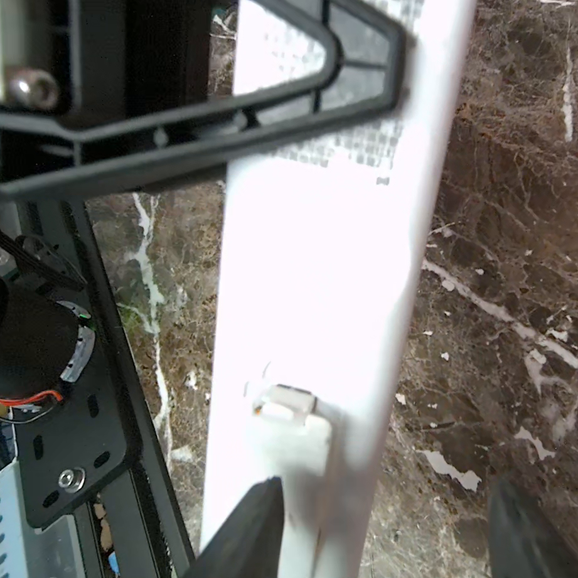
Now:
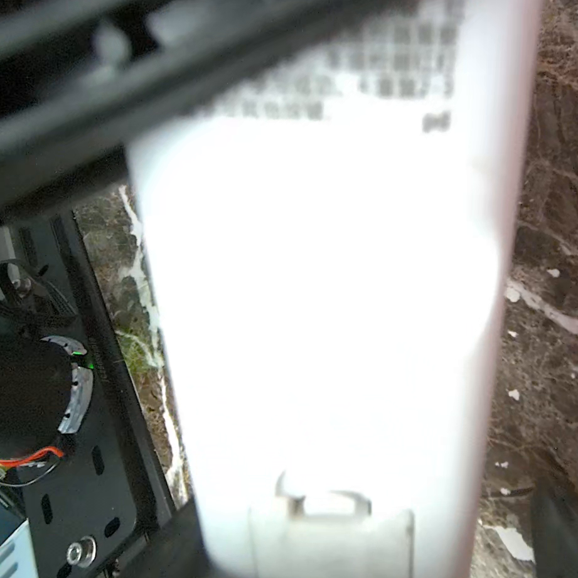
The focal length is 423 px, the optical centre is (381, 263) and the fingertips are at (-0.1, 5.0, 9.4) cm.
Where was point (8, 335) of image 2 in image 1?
[28, 291]
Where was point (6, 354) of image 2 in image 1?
[28, 304]
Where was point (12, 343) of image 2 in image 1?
[33, 297]
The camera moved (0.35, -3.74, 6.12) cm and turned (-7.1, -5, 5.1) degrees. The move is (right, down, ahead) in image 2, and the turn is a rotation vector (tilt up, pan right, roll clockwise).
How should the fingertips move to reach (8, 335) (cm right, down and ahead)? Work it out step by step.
In image 1: (28, 291)
Lens distortion: small
Corrected for the turn = (28, 291) rotated by (7.1, 5, -5.1) degrees = (89, 266)
Parallax in x = 89 - 8 = 81 px
Pixels from centre = 89 - 381 = -292 px
Depth = (focal length · move right - pixels from centre · move ahead) / parallax = (423 · 0.35 - (-292) · 6.12) / 81 = (148.05 - (-1787.04)) / 81 = 1935.09 / 81 = 23.9 cm
Right of the camera ≈ -21.2 cm
Down from the camera ≈ 3.8 cm
Offset = (right, down, depth) - fingertips = (-21.2, 3.8, 23.9) - (-0.1, 5.0, 9.4) = (-21.1, -1.2, 14.5) cm
Is that point where the fingertips would close? no
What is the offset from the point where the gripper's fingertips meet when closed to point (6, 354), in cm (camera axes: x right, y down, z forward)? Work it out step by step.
In image 1: (28, 304)
Lens distortion: small
Corrected for the turn = (28, 304) rotated by (7.1, 5, -5.1) degrees = (91, 278)
Parallax in x = 91 - 6 = 85 px
Pixels from centre = 91 - 381 = -290 px
Depth = (focal length · move right - pixels from centre · move ahead) / parallax = (423 · 0.35 - (-290) · 6.12) / 85 = (148.05 - (-1774.8)) / 85 = 1922.85 / 85 = 22.6 cm
Right of the camera ≈ -20.1 cm
Down from the camera ≈ 4.5 cm
Offset = (right, down, depth) - fingertips = (-20.1, 4.5, 22.6) - (-0.1, 5.0, 9.4) = (-20.0, -0.5, 13.2) cm
Is that point where the fingertips would close? no
